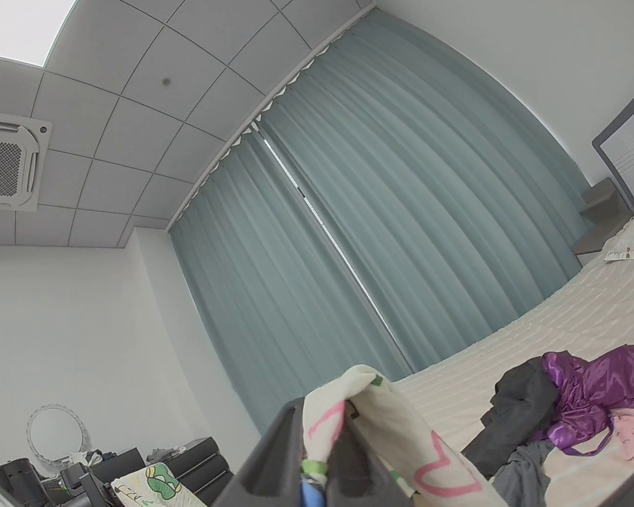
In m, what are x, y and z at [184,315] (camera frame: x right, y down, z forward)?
(-1.386, 0.630, 2.304)

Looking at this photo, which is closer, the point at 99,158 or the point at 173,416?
the point at 99,158

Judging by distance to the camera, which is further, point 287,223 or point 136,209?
point 136,209

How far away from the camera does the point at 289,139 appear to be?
2023 mm

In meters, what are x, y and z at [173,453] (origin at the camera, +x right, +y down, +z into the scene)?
(-1.175, 1.623, 1.432)

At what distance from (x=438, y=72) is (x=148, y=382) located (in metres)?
3.63

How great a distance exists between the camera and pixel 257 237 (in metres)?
2.13

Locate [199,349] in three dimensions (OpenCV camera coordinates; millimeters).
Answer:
(-1177, 948, 2197)

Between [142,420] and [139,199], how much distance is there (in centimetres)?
219.6

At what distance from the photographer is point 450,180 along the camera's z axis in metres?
1.44

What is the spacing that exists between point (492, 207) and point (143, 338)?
3.25m

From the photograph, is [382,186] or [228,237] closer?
[382,186]

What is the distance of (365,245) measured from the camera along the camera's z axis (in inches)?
66.12

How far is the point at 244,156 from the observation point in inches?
89.23

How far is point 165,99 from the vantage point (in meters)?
1.58

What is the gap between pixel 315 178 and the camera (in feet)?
6.17

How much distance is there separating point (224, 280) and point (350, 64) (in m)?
2.26

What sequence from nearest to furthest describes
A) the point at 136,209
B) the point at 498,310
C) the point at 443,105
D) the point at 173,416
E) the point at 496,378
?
the point at 496,378 → the point at 498,310 → the point at 443,105 → the point at 173,416 → the point at 136,209

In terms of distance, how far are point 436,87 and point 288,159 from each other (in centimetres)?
127.1

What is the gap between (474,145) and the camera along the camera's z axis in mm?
1377

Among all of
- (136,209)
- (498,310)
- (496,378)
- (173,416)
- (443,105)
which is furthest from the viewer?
(136,209)

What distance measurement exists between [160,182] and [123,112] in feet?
2.90

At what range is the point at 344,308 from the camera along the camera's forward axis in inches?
67.59
